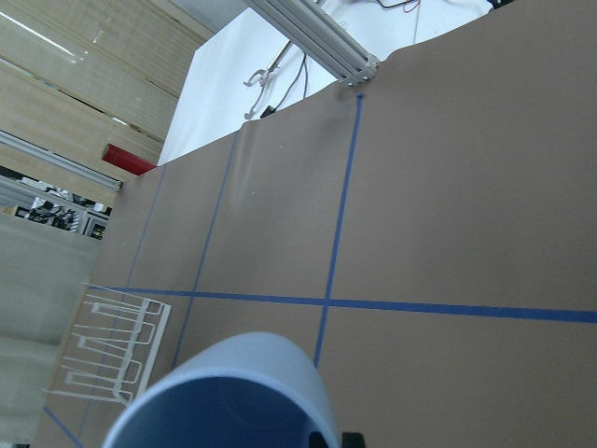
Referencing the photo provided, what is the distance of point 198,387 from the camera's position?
203mm

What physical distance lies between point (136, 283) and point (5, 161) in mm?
1089

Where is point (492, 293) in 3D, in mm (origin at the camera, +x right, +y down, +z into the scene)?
(197, 72, 439)

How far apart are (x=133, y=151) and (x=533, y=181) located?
6.201 ft

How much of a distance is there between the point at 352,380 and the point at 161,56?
2.22 meters

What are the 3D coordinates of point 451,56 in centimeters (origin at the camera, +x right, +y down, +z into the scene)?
(21.1, -23.1, 59.7)

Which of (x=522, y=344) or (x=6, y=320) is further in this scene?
(x=6, y=320)

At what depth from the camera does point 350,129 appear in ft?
2.32

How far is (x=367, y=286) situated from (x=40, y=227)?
1.84 m

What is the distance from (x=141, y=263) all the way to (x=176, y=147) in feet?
1.92

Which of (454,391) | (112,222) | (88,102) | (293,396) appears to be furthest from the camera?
(88,102)

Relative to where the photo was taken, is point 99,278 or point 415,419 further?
point 99,278

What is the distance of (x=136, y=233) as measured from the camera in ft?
4.28

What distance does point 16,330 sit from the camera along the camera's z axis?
5.935ft

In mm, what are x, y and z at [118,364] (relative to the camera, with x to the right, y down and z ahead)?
(-444, 350, 1061)

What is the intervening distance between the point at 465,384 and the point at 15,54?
6.868 feet

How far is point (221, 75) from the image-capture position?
1532 mm

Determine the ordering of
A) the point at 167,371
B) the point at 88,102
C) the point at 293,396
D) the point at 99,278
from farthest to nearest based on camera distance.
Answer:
the point at 88,102 > the point at 99,278 > the point at 167,371 > the point at 293,396

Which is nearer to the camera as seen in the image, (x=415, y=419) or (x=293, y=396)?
(x=293, y=396)

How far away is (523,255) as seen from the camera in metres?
0.43

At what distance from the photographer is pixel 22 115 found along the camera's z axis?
1.75 m

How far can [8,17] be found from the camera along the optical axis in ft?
5.96

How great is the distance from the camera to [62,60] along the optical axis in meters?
1.92
